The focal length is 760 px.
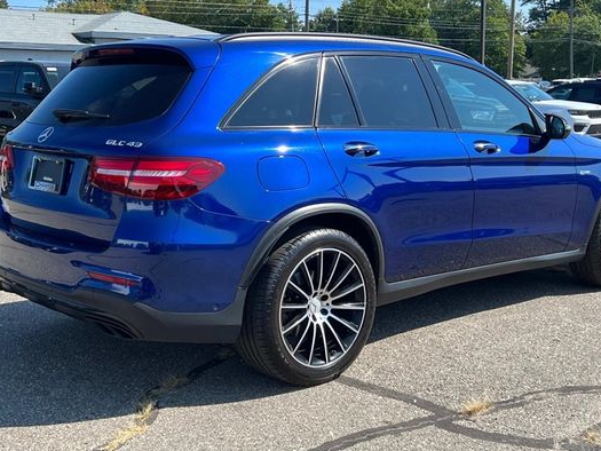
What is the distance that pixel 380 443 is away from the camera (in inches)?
134

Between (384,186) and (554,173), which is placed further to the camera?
(554,173)

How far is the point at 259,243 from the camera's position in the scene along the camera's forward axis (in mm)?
3690

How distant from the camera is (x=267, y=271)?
12.4ft

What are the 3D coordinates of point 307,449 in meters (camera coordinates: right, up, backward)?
(0.03, -0.98, -3.36)

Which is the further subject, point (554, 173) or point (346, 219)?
point (554, 173)

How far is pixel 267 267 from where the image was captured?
3.78 m

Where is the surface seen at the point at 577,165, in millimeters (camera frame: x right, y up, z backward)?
(2005, 435, -5465)

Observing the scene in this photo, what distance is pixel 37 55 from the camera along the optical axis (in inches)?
1690

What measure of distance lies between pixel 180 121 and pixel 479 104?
2.30 m

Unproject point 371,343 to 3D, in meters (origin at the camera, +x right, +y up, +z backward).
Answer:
(0.44, -0.73, -4.71)

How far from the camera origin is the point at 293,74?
412cm

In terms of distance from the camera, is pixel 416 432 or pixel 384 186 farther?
pixel 384 186

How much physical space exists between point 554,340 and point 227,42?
268cm

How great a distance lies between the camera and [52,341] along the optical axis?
15.4 feet

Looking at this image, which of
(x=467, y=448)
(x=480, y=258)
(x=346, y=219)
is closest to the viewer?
(x=467, y=448)

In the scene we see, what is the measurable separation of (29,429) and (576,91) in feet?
63.2

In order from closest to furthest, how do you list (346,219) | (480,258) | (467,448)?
(467,448) → (346,219) → (480,258)

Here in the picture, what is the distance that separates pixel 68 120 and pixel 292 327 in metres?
1.61

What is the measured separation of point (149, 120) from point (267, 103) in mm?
626

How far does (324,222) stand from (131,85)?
124 cm

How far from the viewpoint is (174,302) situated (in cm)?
357

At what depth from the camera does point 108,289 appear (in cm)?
358
